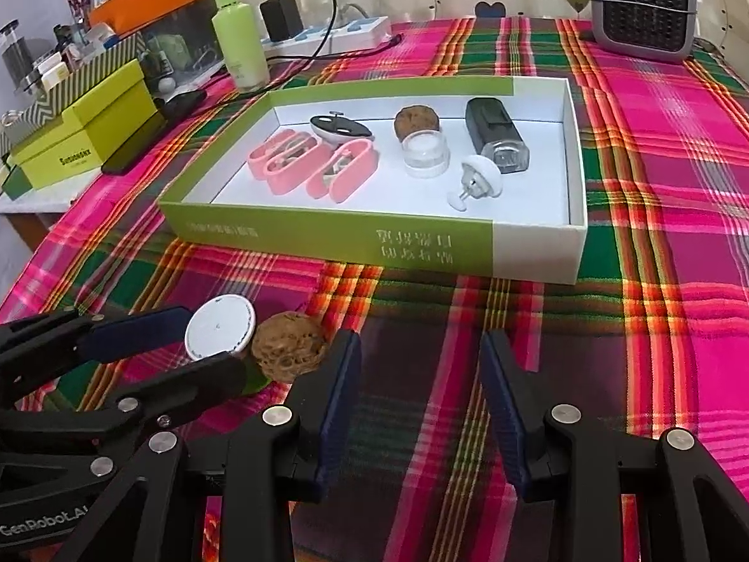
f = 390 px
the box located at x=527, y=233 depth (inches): 5.8
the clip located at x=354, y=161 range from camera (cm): 22.6
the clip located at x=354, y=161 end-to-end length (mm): 46
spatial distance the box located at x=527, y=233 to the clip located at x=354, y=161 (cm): 12.1
